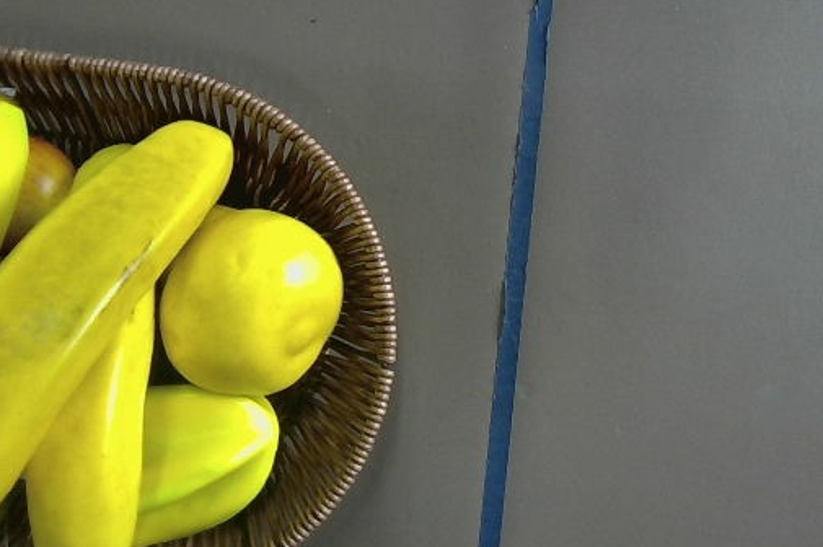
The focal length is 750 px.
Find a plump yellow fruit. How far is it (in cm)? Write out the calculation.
Location: (253, 290)
Edge pixels: (220, 392), (280, 214)
Span in the image = √((280 - 220)² + (392 - 214)²) = 188 px
True span ≈ 7.5 cm
Distance = focal length × true span / span in the image = 750 × 7.5 / 188 = 29.9 cm
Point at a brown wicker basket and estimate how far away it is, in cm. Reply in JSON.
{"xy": [85, 105], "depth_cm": 34.3}
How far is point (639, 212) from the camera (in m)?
0.36
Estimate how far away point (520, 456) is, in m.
0.36
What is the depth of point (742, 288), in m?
0.36
